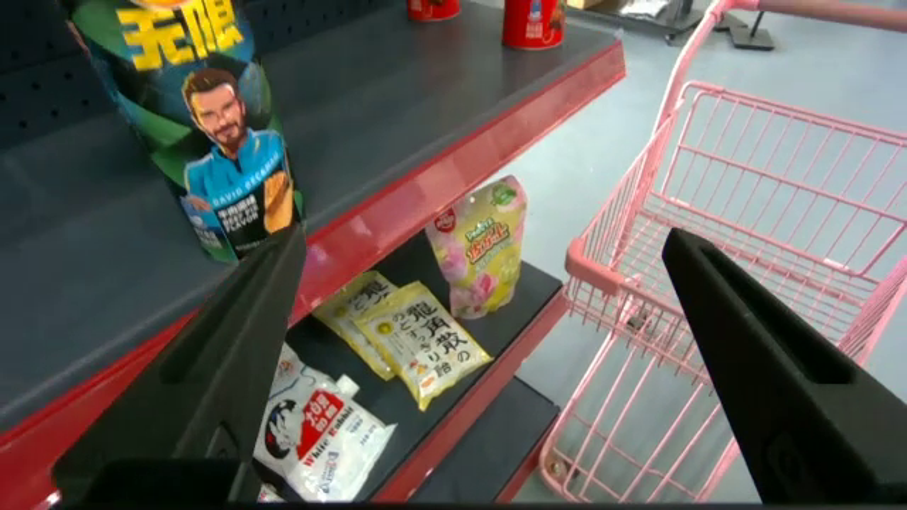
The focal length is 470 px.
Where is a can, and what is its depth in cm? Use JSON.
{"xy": [167, 47], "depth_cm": 19.6}
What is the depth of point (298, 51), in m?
0.52
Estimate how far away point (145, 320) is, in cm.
24.8
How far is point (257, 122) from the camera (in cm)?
23.6
